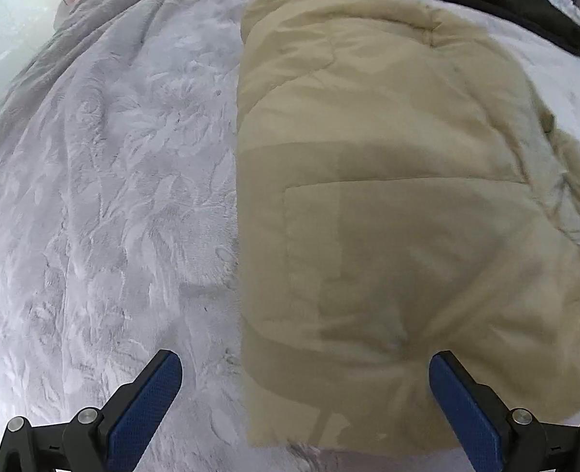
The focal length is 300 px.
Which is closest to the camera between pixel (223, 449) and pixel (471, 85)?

pixel (471, 85)

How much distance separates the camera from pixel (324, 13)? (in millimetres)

167 mm

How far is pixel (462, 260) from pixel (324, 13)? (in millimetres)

184 mm

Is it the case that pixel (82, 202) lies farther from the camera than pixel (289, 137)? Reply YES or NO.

YES

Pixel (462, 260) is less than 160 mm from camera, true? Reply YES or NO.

YES

